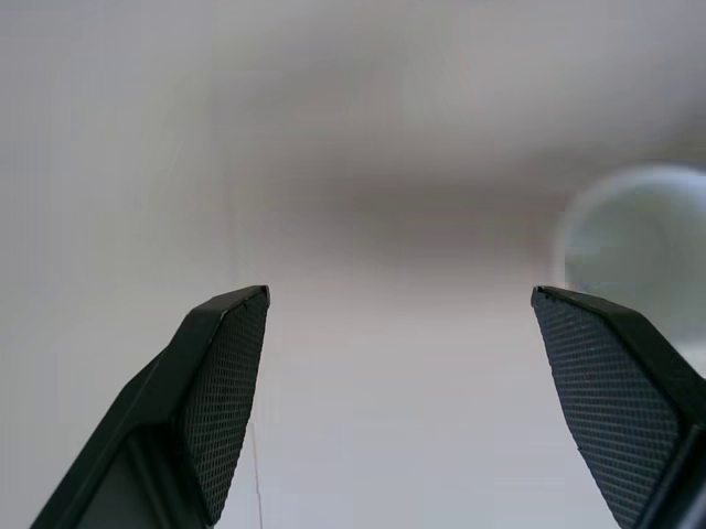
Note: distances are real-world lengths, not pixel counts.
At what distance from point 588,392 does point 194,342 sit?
0.071 m

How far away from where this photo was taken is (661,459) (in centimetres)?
6.2

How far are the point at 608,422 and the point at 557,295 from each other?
2.8 cm

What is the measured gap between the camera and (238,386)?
81mm

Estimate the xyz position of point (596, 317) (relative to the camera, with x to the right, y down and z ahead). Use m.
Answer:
(0.043, 0.009, 0.077)

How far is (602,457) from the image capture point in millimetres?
76

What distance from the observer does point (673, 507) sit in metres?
0.062

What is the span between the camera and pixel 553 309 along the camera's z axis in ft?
0.310

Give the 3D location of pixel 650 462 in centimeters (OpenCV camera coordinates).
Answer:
(4.4, 2.9, 6.4)

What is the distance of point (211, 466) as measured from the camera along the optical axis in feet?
0.223

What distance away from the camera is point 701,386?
0.202 feet

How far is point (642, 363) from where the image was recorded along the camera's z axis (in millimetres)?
66

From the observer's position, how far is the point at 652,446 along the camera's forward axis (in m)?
0.064

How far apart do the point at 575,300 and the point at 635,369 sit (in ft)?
0.070

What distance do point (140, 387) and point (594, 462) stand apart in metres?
0.079

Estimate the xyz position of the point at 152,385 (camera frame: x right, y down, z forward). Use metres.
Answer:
(-0.029, 0.017, 0.063)
